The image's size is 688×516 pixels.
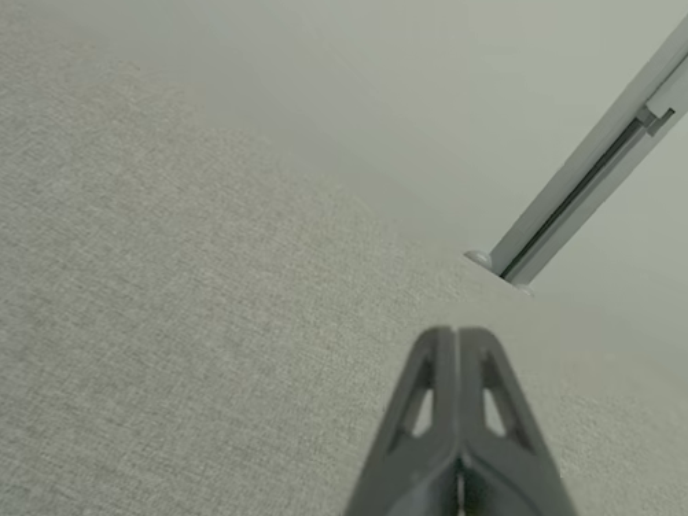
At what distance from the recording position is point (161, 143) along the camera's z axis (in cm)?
37.7

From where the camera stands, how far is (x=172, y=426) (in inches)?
9.21

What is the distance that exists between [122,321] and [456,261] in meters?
0.25

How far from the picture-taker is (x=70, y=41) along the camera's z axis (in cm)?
42.2

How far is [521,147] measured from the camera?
755 millimetres

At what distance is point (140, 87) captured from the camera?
1.379 feet

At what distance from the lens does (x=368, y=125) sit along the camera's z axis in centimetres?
77.9

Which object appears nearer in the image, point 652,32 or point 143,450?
point 143,450

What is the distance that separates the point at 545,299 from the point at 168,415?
661 mm

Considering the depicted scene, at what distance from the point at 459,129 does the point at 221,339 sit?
1.794 ft

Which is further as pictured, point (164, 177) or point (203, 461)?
point (164, 177)

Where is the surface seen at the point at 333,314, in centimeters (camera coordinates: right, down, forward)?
(-0.4, 2.7, 32.3)

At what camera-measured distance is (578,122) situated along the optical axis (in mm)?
727

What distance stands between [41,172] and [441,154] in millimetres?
535

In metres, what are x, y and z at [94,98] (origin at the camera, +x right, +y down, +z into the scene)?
(-0.126, -0.082, 0.380)

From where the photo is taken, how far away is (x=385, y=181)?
0.81 meters

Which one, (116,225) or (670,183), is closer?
(116,225)

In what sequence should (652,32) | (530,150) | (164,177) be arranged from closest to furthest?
(164,177) → (652,32) → (530,150)

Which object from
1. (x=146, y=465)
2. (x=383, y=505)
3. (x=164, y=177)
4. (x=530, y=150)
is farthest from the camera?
(x=530, y=150)

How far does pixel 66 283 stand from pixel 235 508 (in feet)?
0.34

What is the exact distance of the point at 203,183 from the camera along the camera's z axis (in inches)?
14.34

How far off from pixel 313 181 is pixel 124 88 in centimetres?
11.6

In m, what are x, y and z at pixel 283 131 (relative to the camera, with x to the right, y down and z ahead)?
(-0.064, -0.143, 0.802)
